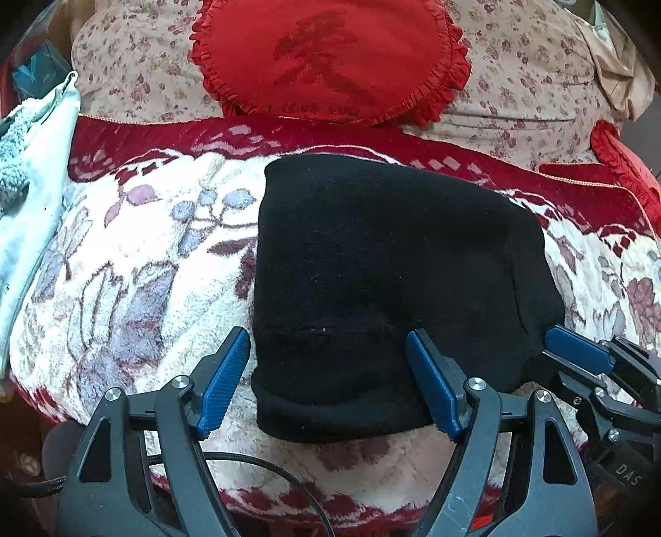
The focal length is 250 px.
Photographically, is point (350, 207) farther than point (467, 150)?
No

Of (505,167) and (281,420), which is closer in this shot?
(281,420)

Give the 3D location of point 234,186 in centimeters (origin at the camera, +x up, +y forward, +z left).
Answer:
(7.6, 20.9, 8.4)

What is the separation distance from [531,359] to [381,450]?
0.355 ft

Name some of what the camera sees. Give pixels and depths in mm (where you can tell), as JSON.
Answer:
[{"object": "floral pillow", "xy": [517, 95]}, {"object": "pale blue towel", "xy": [29, 178]}, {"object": "floral fleece blanket", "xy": [136, 273], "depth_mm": 156}, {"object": "black pants", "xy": [384, 264], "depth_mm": 121}, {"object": "red heart-shaped ruffled cushion", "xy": [331, 58], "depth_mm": 250}]

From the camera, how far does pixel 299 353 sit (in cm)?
10.4

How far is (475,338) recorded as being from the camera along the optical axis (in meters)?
0.118

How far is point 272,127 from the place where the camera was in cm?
28.3

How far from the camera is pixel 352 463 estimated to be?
0.407ft

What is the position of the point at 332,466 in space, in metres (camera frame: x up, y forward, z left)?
(-0.120, 0.123, -0.003)

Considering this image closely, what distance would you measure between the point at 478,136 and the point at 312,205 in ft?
1.533

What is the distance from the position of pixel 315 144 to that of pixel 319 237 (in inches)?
7.56

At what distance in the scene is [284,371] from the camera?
10.4cm

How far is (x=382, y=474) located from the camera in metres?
0.121

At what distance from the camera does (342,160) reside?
12.7cm

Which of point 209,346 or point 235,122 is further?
point 235,122

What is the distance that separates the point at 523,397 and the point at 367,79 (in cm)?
37.5

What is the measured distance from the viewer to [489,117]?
35.5cm
